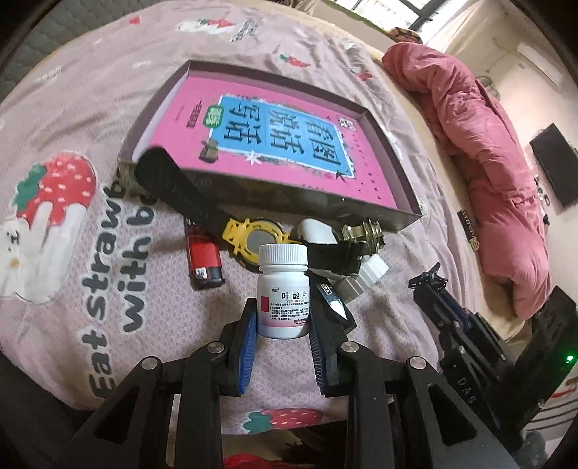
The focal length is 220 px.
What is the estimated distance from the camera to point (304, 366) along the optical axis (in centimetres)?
15.8

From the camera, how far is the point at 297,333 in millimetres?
100

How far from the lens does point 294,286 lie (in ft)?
0.336

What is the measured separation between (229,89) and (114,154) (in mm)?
181

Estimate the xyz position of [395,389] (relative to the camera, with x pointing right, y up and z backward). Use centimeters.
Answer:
(3.9, -5.1, -6.1)

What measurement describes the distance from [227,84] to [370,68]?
0.498 m

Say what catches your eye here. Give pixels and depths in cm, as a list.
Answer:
- cardboard box (404, 201): 25.0 cm
- pill bottle (283, 292): 10.1 cm

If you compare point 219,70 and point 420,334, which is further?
point 219,70

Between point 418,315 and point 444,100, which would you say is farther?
point 444,100

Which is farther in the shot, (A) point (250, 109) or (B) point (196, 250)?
(A) point (250, 109)

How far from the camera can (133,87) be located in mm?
181

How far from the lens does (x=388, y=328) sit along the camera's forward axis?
0.200m

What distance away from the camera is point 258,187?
0.163 m

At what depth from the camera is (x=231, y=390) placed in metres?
0.062

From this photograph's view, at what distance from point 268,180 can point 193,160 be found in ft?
0.259

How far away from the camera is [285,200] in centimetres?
18.4

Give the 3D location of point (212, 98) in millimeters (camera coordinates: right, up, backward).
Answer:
(-91, 188, -225)

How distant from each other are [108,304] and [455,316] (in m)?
0.258
